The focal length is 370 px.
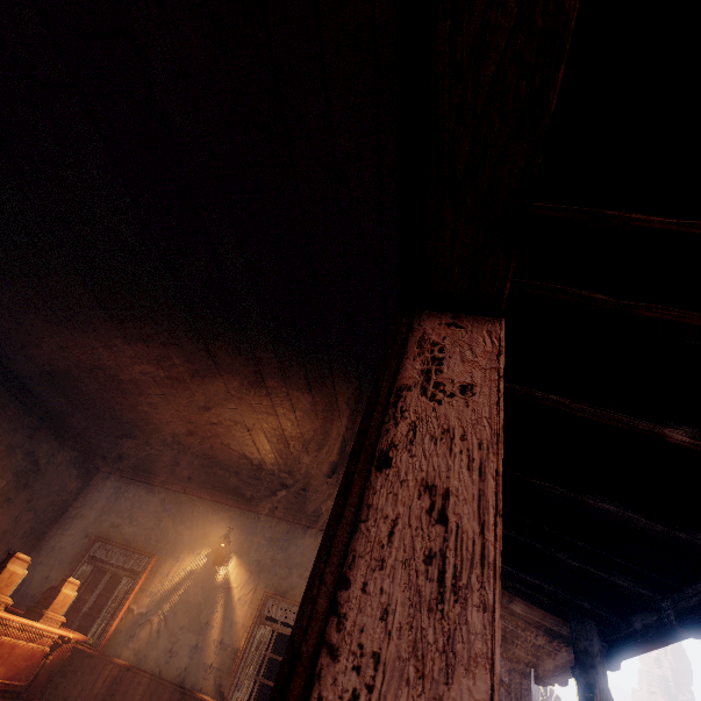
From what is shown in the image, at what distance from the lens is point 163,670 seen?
6.23 meters

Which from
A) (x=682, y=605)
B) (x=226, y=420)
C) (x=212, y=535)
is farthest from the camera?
(x=212, y=535)

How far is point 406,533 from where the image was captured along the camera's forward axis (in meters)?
0.68

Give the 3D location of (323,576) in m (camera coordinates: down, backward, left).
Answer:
(0.38, -0.63, 0.04)

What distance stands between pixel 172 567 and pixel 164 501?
60.4 inches

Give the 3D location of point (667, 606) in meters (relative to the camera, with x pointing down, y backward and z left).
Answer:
(2.03, -2.85, -2.51)

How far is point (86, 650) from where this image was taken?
6.43 metres

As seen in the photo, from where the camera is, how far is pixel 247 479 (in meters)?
7.36

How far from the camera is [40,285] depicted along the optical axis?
4772 millimetres

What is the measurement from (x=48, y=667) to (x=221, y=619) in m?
2.44

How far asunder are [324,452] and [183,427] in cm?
266

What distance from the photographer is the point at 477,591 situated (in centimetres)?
60

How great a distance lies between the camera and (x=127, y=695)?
6.00 m

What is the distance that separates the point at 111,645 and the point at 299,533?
3644mm

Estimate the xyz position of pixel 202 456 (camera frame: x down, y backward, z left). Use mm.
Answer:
(2048, -7171, 2821)

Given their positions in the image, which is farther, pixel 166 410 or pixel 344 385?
pixel 166 410

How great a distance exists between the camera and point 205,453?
7057mm

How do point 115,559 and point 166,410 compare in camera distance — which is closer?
point 166,410

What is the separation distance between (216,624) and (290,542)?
179 cm

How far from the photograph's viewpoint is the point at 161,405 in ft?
20.2

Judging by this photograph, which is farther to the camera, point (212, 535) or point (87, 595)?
point (87, 595)

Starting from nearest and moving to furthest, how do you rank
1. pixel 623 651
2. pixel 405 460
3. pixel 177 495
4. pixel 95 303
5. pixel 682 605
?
pixel 405 460 → pixel 682 605 → pixel 623 651 → pixel 95 303 → pixel 177 495

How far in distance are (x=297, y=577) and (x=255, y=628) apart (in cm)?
102
